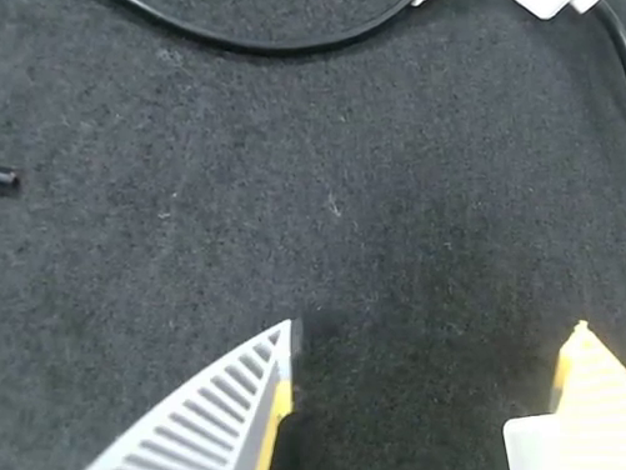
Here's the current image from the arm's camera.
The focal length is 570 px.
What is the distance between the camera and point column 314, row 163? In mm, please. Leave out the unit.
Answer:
179
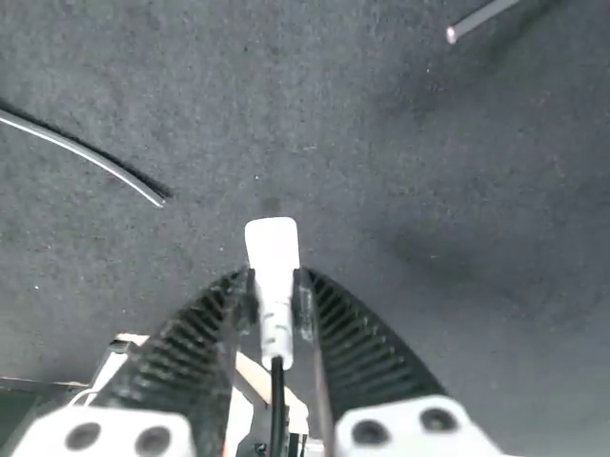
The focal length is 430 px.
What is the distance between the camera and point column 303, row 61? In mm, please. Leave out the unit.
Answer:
163
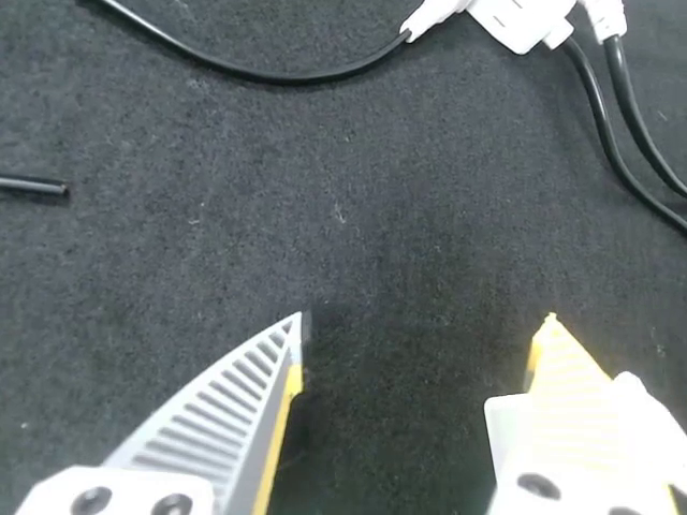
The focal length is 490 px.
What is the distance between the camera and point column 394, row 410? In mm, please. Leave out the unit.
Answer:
164
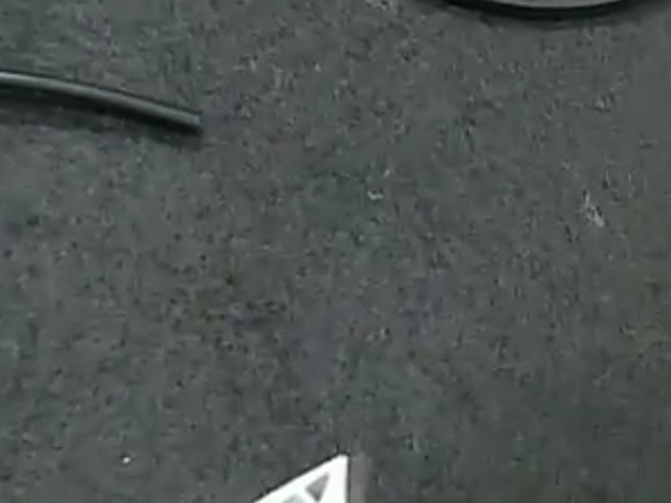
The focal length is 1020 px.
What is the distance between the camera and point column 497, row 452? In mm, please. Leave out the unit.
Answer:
181
